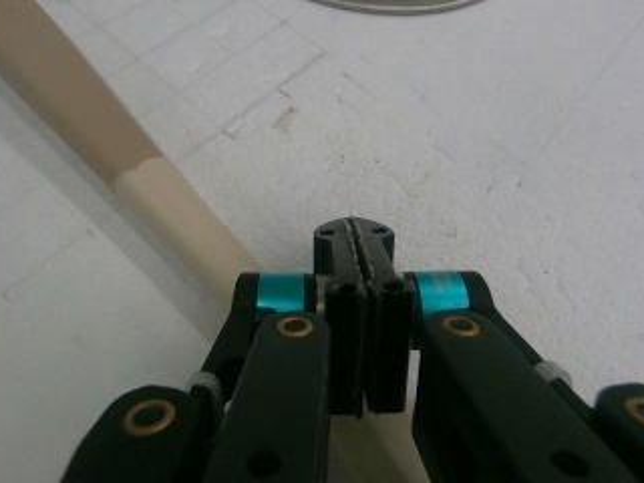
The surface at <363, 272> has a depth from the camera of 7.9 centimeters.
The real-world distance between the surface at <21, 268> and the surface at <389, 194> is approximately 9.8 centimeters.
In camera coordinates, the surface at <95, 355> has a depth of 9.8 centimeters.
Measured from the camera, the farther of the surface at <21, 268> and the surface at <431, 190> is the surface at <431, 190>.
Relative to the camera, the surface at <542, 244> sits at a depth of 12.8 centimeters.
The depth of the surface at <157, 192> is 11.4 centimeters.
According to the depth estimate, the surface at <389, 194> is 12.8 centimeters from the camera.
